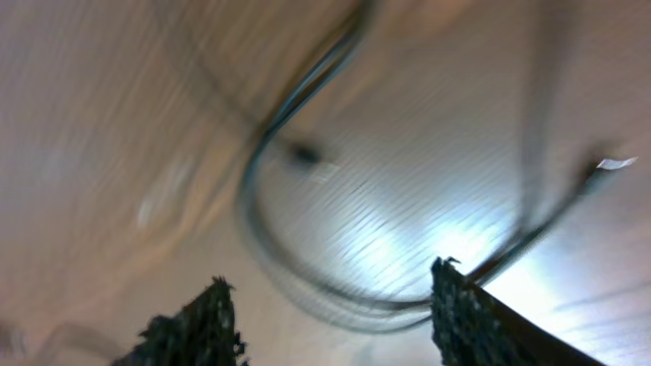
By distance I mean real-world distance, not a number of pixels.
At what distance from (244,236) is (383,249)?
0.383 ft

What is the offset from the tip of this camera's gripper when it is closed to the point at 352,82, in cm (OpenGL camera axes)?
(2.0, 9.9, -12.0)

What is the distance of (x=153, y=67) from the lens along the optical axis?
0.781 ft

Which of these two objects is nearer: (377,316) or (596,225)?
(596,225)

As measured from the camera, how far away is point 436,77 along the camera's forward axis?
204 mm

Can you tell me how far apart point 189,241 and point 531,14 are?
0.983 ft

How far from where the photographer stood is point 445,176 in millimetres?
227

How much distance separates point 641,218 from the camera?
0.212 meters

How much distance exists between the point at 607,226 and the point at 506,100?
0.113 meters

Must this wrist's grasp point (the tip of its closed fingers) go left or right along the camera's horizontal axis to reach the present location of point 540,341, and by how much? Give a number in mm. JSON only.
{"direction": "right", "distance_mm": 38}

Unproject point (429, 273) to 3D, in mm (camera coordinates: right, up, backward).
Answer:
(85, -73, -260)

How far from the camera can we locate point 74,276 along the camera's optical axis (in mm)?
345

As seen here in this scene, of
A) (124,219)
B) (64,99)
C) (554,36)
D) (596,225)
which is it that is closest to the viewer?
(554,36)

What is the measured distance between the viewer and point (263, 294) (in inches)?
11.91

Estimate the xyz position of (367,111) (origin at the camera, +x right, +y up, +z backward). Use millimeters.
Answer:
(30, 47, -220)

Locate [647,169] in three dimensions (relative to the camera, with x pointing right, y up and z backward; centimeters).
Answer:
(19.9, 0.7, -20.1)

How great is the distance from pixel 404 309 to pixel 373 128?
6.21 inches

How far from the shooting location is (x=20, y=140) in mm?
289

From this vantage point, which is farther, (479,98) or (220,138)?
(220,138)

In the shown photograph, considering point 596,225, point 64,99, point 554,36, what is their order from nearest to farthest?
point 554,36 < point 596,225 < point 64,99

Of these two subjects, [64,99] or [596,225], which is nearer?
[596,225]

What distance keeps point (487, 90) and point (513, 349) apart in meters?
0.183

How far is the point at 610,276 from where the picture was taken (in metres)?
0.231

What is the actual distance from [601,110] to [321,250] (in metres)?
0.208

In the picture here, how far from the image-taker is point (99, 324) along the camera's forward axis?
37.0 cm

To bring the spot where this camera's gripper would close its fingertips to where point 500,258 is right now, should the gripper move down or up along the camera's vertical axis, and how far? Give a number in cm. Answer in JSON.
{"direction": "down", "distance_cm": 2.2}

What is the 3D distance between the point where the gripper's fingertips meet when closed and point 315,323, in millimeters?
231
